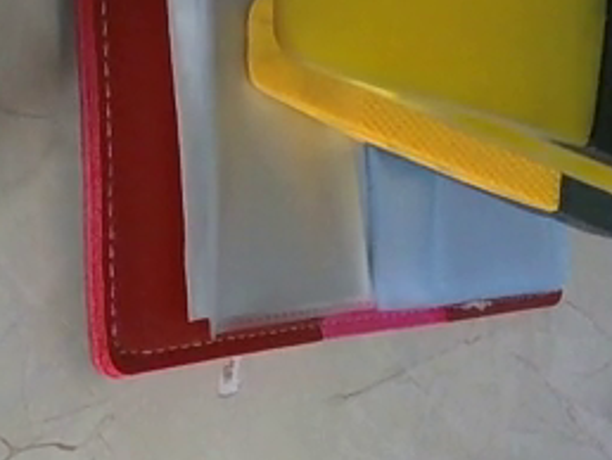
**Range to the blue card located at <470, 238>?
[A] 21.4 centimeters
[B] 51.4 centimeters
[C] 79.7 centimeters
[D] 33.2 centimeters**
A

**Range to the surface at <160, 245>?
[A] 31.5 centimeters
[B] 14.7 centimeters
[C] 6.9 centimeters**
B

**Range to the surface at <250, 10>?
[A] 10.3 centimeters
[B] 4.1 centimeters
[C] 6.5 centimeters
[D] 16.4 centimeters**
D

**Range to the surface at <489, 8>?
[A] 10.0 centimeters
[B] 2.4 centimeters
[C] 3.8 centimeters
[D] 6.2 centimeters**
A

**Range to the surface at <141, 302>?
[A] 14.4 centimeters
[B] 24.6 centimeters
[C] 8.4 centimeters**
A

